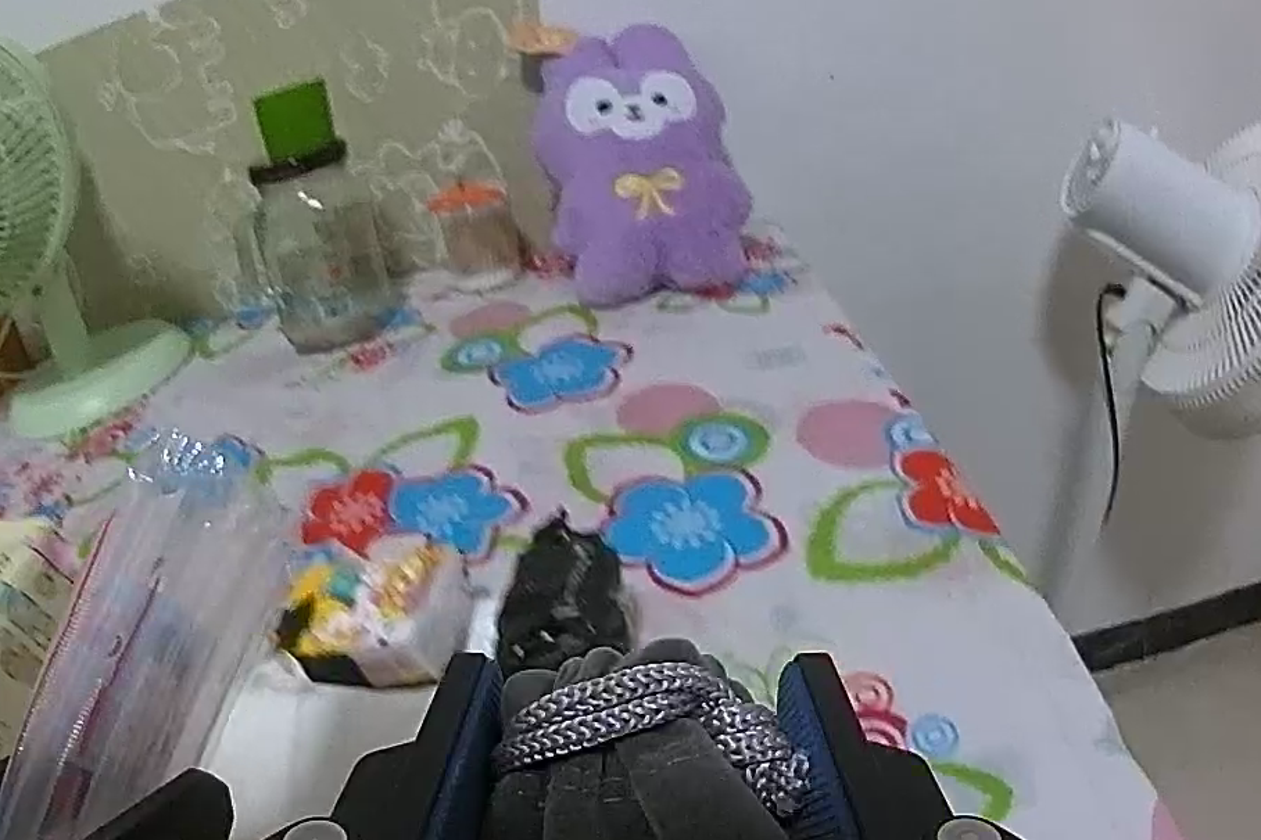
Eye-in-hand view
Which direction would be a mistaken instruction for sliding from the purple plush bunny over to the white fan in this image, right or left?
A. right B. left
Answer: B. left
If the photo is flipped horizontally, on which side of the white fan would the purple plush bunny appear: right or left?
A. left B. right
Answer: B. right
